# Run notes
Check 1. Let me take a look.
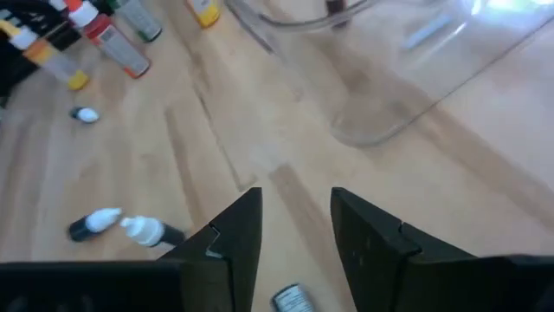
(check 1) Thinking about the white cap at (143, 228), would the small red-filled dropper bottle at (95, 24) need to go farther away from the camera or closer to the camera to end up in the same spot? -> closer
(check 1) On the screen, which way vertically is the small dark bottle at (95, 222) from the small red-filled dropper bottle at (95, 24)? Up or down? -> down
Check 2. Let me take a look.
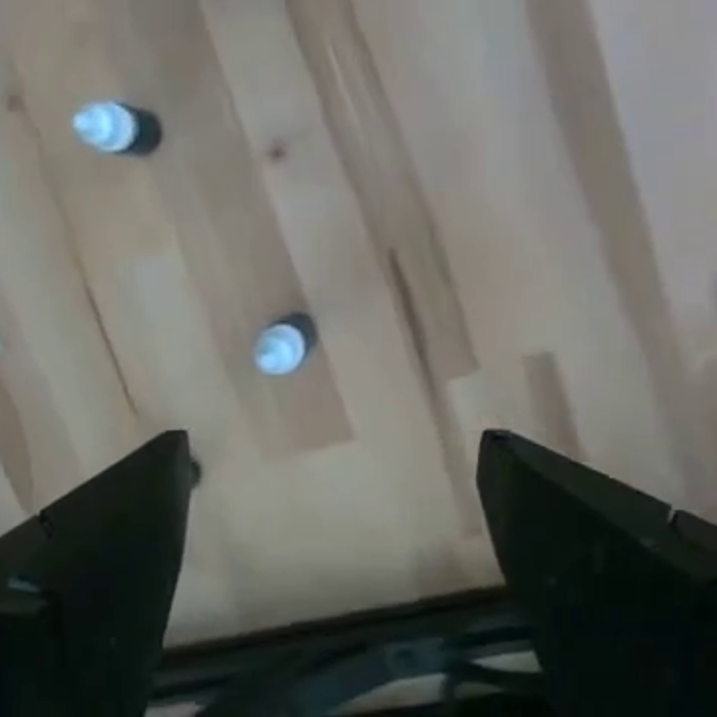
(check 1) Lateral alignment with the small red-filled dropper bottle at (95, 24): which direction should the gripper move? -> left
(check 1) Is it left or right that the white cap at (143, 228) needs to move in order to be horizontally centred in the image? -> right
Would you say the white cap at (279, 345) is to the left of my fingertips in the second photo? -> yes
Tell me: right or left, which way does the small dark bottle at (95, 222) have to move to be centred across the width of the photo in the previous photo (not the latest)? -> right
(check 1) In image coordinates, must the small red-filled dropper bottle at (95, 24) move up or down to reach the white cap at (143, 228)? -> down
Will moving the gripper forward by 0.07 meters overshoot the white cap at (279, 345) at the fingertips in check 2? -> no
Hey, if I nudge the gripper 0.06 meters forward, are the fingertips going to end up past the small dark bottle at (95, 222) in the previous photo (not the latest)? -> no
